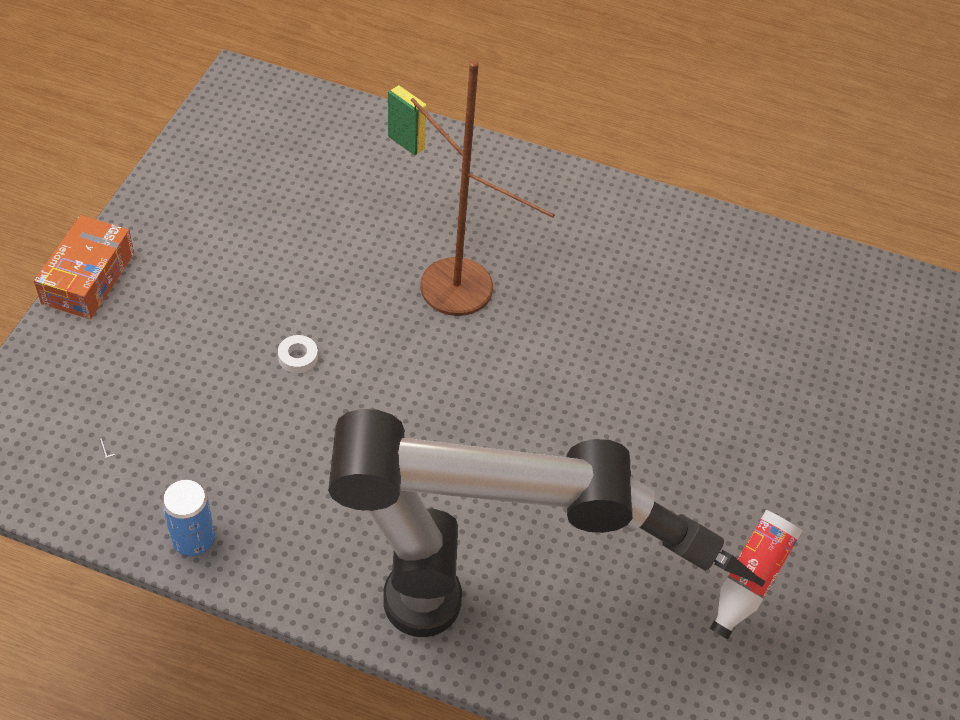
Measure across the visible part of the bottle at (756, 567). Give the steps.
Physical size ≈ 18.5 cm
Edges: (719, 633), (784, 519)
Size in pixels = √((784 − 719)² + (633 − 519)²) = 131 px
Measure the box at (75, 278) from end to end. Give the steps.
Physical size ≈ 17.2 cm
Edges: (57, 308), (111, 225)
Size in pixels = √((111 − 57)² + (308 − 225)²) = 99 px
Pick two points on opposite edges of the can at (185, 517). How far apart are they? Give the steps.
Physical size ≈ 6.2 cm
Edges: (167, 522), (210, 512)
Size in pixels = √((210 − 167)² + (522 − 512)²) = 44 px
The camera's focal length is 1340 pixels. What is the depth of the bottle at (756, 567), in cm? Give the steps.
Distance from the camera = focal length × physical size ÷ size in pixels = 1340 × 18.5 ÷ 131 = 189.2 cm
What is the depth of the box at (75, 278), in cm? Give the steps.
Distance from the camera = focal length × physical size ÷ size in pixels = 1340 × 17.2 ÷ 99 = 232.8 cm
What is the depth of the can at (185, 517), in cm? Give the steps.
Distance from the camera = focal length × physical size ÷ size in pixels = 1340 × 6.2 ÷ 44 = 188.8 cm
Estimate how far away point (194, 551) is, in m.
2.01
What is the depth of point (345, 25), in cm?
420.7
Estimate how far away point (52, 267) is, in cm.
226.0
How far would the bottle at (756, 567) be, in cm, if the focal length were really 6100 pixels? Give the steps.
Distance from the camera = focal length × physical size ÷ size in pixels = 6100 × 18.5 ÷ 131 = 861.5 cm
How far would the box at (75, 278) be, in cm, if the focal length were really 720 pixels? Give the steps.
Distance from the camera = focal length × physical size ÷ size in pixels = 720 × 17.2 ÷ 99 = 125.1 cm
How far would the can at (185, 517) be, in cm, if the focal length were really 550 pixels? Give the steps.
Distance from the camera = focal length × physical size ÷ size in pixels = 550 × 6.2 ÷ 44 = 77.5 cm
